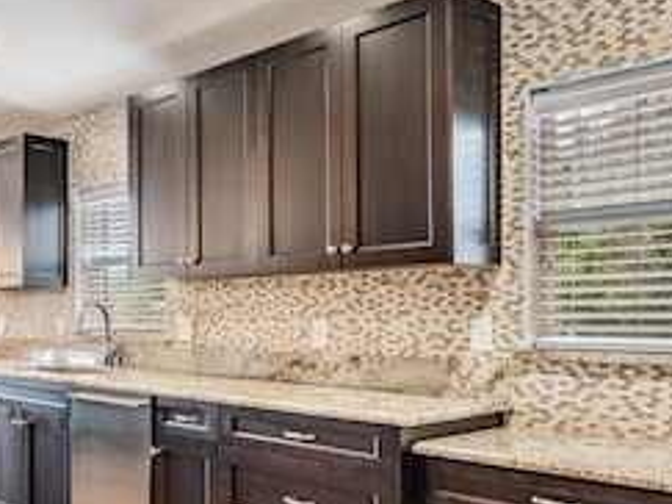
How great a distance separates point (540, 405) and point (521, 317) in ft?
1.03

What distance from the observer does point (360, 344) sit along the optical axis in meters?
3.56

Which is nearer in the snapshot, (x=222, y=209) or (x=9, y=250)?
(x=222, y=209)

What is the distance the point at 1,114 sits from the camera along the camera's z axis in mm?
5354

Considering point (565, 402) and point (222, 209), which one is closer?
point (565, 402)

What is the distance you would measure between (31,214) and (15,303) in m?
0.99

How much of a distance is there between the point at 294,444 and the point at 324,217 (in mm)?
878

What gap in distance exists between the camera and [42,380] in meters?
4.00

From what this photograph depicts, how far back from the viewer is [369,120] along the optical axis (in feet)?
10.2

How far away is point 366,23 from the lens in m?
3.16

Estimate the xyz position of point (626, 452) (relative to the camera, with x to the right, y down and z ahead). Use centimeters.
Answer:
(81, 58, 251)

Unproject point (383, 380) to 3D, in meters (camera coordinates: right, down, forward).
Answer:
(0.18, 0.53, 3.44)

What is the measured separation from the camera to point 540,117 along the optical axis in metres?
3.15

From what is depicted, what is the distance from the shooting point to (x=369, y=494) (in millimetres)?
2620

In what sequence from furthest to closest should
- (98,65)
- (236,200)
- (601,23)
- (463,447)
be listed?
(98,65) > (236,200) > (601,23) > (463,447)

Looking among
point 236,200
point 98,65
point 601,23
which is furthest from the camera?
point 98,65

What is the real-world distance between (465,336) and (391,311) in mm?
364

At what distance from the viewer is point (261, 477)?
2.96m

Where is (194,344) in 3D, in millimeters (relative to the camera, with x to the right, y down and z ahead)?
(-734, 480, 4263)

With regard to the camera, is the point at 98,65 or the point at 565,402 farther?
the point at 98,65

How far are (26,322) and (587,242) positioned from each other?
3957mm

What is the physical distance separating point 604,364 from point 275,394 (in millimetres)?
1152

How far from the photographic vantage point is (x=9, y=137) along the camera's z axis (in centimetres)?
543
